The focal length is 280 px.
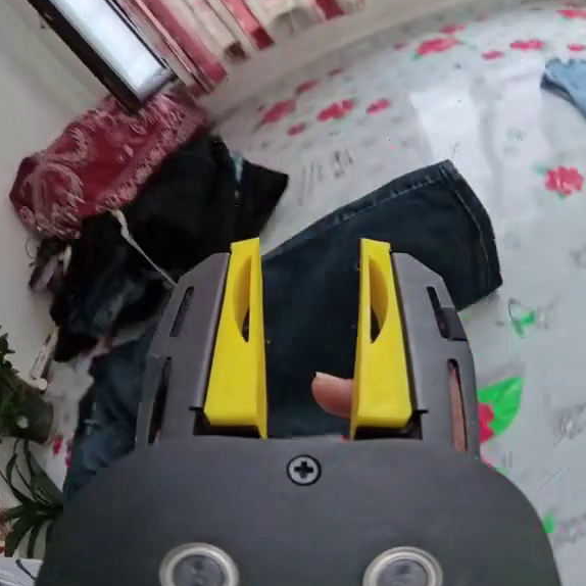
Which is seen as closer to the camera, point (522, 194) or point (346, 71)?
point (522, 194)

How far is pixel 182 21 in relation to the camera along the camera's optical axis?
2.969ft

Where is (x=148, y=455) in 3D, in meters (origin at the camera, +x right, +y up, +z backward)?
(-0.029, -0.035, -0.051)

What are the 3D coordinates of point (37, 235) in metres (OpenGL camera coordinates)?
(-1.136, 0.205, -0.947)

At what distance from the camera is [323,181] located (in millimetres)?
644

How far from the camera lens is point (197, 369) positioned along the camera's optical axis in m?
0.07

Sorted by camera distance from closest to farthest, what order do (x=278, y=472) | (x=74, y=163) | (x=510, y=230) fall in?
(x=278, y=472) → (x=510, y=230) → (x=74, y=163)

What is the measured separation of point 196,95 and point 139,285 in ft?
4.01

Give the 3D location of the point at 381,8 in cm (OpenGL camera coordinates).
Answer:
(41.7, 127.7, -84.5)

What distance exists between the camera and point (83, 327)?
0.67m

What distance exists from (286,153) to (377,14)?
93.4cm

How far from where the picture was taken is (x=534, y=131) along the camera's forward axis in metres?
0.38

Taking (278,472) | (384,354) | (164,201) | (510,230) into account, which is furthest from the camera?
(164,201)

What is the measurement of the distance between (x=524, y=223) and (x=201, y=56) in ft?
4.99

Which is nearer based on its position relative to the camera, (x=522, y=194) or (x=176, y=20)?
(x=522, y=194)

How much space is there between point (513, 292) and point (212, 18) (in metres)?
1.56

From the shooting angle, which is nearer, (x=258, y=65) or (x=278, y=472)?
(x=278, y=472)

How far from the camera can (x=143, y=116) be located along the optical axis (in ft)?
3.70

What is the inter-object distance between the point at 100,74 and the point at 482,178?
1511 mm

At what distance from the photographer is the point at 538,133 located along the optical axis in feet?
1.22

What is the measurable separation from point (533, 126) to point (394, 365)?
650 millimetres

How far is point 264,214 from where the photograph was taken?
61.4cm

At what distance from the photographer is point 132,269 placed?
613 mm
